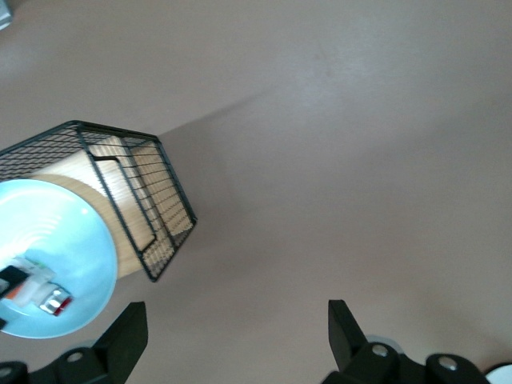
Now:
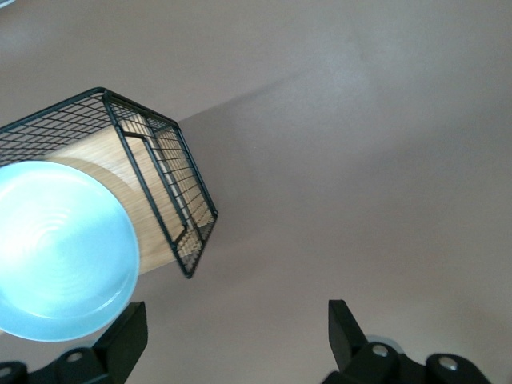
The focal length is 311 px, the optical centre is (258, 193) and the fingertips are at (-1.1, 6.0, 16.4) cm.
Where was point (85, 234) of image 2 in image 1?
[69, 242]
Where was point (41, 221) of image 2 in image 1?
[30, 230]
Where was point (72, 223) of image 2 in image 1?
[58, 232]
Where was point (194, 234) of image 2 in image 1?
[165, 241]
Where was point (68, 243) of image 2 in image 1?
[54, 250]
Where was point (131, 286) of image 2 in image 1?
[110, 289]
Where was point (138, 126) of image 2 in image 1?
[112, 148]
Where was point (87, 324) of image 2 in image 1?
[73, 322]
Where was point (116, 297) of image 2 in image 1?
[97, 298]
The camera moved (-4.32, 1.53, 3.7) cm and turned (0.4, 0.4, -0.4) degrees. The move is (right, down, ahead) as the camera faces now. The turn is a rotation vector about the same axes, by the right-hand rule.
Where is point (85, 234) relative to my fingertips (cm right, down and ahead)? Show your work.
In image 1: (69, 242)
Lens distortion: small
Corrected for the turn = (69, 242) rotated by (-0.4, -0.4, 0.4) degrees = (65, 243)
Parallax in x = 65 − 85 = -20 px
Pixels from centre = 65 − 258 = -193 px
Depth = (focal length × move right − pixels from centre × move ahead) / parallax = (311 × (-4.32) − (-193) × 3.7) / (-20) = (-1343.52 − (-714.1)) / (-20) = -629.42 / (-20) = 31.5 cm
Right of the camera ≈ -17.7 cm
Down from the camera ≈ 4.2 cm
Offset = (right, down, depth) − fingertips = (-17.7, 4.2, 31.5) − (-1.1, 6.0, 16.4) = (-16.6, -1.8, 15.1) cm
Between the fingers? no
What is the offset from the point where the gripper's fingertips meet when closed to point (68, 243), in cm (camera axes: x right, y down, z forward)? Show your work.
In image 1: (54, 250)
Lens distortion: small
Corrected for the turn = (54, 250) rotated by (-0.4, -0.4, 0.4) degrees = (50, 251)
Parallax in x = 50 − 68 = -18 px
Pixels from centre = 50 − 258 = -208 px
Depth = (focal length × move right − pixels from centre × move ahead) / parallax = (311 × (-4.32) − (-208) × 3.7) / (-18) = (-1343.52 − (-769.6)) / (-18) = -573.92 / (-18) = 31.9 cm
Right of the camera ≈ -19.7 cm
Down from the camera ≈ 5.2 cm
Offset = (right, down, depth) − fingertips = (-19.7, 5.2, 31.9) − (-1.1, 6.0, 16.4) = (-18.6, -0.8, 15.5) cm
Between the fingers? no
